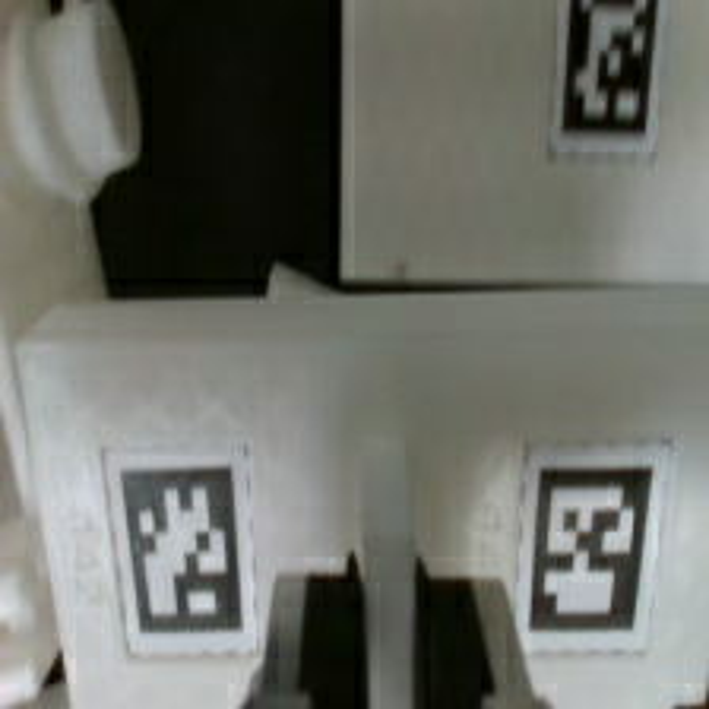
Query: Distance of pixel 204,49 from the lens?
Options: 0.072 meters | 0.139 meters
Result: 0.139 meters
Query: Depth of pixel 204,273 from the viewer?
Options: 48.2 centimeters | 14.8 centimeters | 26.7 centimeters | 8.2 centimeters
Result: 14.8 centimeters
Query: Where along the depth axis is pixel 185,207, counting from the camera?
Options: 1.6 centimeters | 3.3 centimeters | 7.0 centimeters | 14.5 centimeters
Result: 14.5 centimeters
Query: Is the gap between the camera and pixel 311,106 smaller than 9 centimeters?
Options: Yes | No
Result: No
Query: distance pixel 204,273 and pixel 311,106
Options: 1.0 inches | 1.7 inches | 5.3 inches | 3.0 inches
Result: 1.7 inches
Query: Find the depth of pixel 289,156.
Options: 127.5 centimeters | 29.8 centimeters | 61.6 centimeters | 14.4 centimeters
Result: 14.4 centimeters
